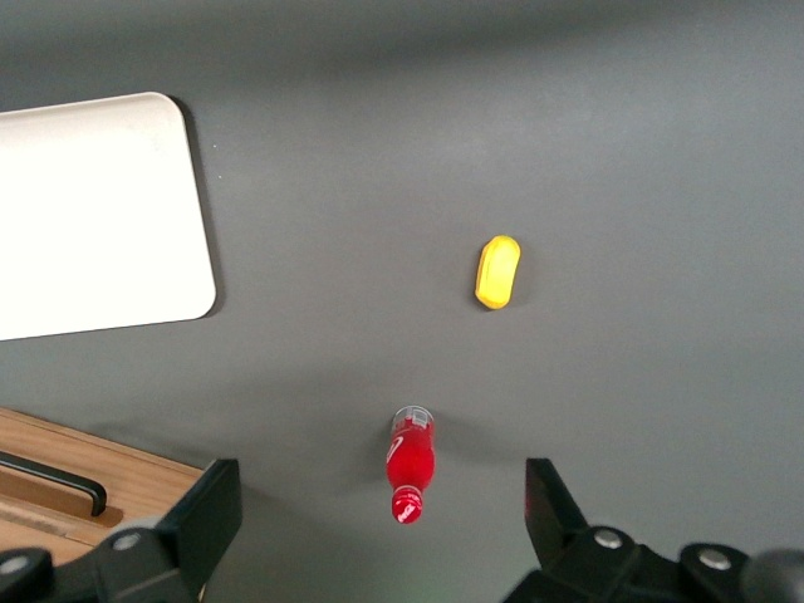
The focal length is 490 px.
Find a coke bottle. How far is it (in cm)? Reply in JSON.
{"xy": [411, 462], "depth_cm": 50.3}
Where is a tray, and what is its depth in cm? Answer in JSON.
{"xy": [101, 212], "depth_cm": 57.5}
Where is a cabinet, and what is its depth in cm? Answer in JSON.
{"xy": [76, 484], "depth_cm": 50.3}
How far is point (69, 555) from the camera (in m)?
0.467
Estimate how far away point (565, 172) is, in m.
0.559
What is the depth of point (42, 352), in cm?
60.6
